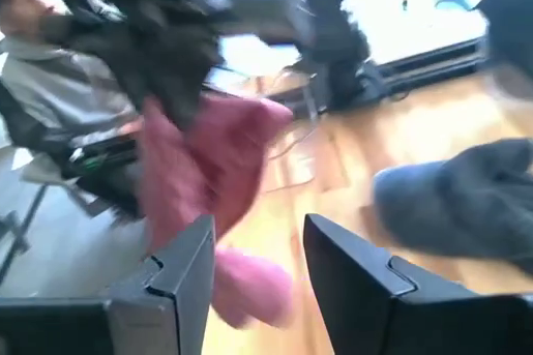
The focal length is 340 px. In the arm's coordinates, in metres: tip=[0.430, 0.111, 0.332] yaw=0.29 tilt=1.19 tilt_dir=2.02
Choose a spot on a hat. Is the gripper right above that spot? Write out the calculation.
Hat: at (467, 206)
Going straight down, the gripper lands: below the image
Gap right in the image ≈ 0.161 m
Gap up in the image ≈ 0.175 m
Image right, in the arm's axes = (cos(yaw), sin(yaw)) = (cos(0.29), sin(0.29)) = (0.958, 0.286)
Image up, in the arm's axes = (-sin(yaw), cos(yaw)) = (-0.286, 0.958)
Move = gap right * image right + gap up * image up = 0.161 * (0.958, 0.286) + 0.175 * (-0.286, 0.958) = (0.104, 0.214) m
New position = tip + move = (0.430, 0.111) + (0.104, 0.214) = (0.534, 0.325) m
Distance to move = sqrt(0.104^2 + 0.214^2) = 0.238 m
Lined up (within 0.02 m)? 0.238 >= 0.02, so no
